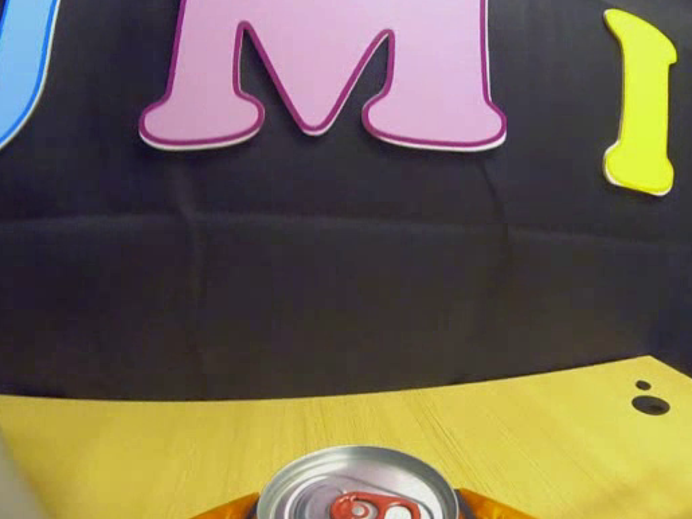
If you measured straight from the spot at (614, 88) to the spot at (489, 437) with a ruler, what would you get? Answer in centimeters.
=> 51.3
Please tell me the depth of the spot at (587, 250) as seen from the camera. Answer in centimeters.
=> 50.3
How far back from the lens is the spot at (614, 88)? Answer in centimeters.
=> 42.6
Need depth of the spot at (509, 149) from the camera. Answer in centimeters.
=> 44.3
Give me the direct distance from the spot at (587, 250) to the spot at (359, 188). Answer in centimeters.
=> 31.6
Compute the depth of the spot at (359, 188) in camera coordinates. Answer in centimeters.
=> 43.8
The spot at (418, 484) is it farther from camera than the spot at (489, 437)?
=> no
